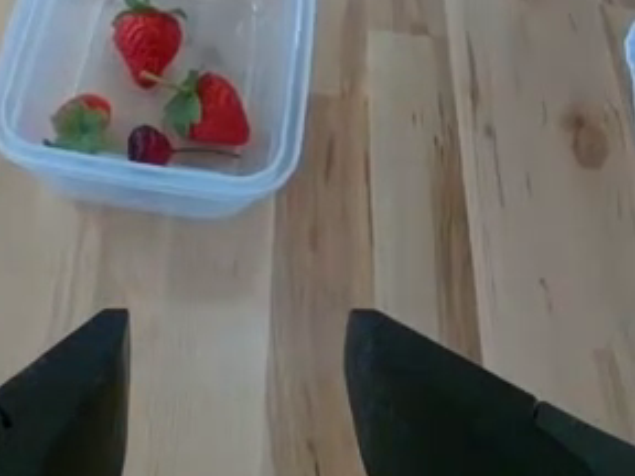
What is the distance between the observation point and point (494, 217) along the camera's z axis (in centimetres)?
33.9

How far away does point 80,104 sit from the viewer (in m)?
0.302

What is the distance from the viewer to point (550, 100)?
0.379m

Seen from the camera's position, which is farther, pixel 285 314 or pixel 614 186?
pixel 614 186

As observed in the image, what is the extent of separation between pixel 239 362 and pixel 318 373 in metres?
0.031

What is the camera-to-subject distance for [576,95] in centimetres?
38.4

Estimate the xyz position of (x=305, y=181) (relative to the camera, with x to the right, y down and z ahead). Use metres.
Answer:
(-0.007, -0.025, 0.324)

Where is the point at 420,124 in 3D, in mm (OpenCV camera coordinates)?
(47, -54, 354)

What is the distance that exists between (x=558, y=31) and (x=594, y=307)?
158 mm

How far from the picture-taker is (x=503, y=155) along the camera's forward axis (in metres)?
0.356

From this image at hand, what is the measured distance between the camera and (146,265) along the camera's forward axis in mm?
287

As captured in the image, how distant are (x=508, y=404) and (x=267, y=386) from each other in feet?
0.676

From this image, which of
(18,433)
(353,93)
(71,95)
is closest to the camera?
(18,433)

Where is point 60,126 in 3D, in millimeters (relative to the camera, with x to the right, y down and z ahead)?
(-111, -48, 296)

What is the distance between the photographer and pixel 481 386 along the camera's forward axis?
0.083 meters

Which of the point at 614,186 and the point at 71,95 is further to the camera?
the point at 614,186

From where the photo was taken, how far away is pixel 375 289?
30.7 centimetres

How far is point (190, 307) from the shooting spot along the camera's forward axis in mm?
284

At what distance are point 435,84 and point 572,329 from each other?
0.132 m

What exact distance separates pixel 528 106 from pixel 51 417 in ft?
1.121

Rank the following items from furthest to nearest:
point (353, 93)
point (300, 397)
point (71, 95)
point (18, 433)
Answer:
point (353, 93) > point (71, 95) > point (300, 397) > point (18, 433)

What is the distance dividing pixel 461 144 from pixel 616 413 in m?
0.132

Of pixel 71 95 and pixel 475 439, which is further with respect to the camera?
pixel 71 95
